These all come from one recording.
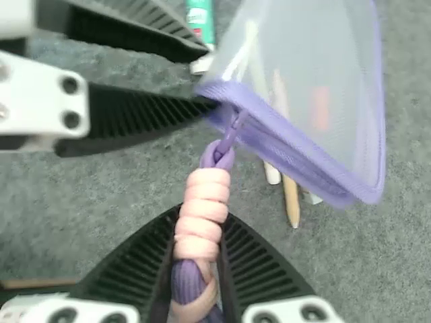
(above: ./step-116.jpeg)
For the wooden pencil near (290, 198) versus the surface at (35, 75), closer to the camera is the surface at (35, 75).
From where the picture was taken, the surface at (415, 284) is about 33.2 centimeters away.
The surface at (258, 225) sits 28.0 centimeters from the camera.
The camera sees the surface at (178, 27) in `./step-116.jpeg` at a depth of 13.0 centimeters.
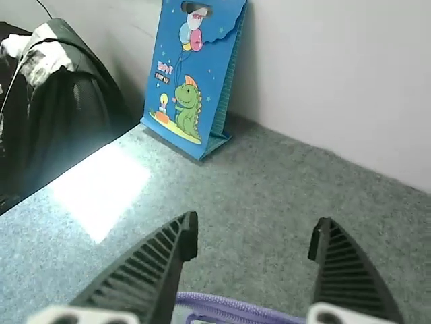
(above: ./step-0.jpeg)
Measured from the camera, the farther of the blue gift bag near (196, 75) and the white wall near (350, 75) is the blue gift bag.
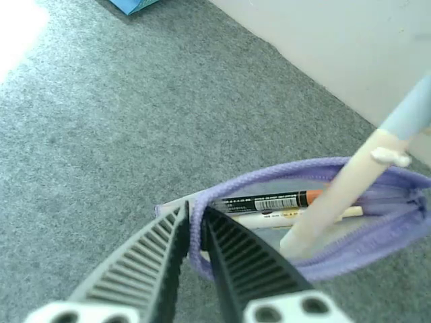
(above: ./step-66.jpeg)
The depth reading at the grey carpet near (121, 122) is 33.7 centimeters.
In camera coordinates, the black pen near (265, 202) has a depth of 15.7 centimeters.
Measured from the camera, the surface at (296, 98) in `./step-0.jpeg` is 49.8 centimeters away.
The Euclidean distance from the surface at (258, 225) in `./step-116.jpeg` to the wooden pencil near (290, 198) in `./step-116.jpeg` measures 3.8 centimeters.
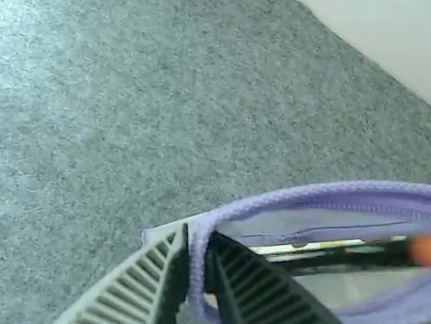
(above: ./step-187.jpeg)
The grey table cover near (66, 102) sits 33.6 centimeters from the camera.
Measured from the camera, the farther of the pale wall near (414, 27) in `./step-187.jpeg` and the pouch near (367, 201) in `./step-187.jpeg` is the pale wall.
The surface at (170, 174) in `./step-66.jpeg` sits 33.0 centimeters from the camera.
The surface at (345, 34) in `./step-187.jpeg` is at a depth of 48.5 centimeters.
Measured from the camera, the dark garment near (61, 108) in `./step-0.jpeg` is 70.9 centimeters away.
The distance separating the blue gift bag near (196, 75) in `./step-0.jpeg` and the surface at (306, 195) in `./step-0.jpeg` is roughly 27.1 centimeters.
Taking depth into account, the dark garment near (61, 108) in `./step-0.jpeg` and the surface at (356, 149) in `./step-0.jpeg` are 63.6 centimeters apart.
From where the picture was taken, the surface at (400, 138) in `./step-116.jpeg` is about 30.8 centimeters away.
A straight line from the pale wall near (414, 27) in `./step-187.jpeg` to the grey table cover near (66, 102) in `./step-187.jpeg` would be 35.3 centimeters long.
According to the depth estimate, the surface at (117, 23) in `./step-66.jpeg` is 39.5 centimeters from the camera.
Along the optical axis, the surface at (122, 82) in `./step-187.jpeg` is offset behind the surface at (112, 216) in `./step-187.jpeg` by 5.4 centimeters.
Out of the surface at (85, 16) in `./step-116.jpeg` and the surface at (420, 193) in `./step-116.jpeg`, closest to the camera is the surface at (85, 16) in `./step-116.jpeg`.
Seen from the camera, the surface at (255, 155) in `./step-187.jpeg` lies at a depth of 37.4 centimeters.
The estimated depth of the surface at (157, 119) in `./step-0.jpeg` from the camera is 60.6 centimeters.
